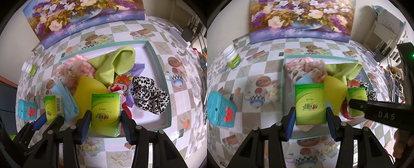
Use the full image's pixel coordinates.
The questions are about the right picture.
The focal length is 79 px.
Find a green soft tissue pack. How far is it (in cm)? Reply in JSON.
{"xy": [310, 104], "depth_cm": 11.3}
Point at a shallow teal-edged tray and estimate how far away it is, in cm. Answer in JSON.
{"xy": [283, 77], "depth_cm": 19.8}
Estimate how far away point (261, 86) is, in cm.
20.2
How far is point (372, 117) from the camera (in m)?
0.063
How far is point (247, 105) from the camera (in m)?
0.168
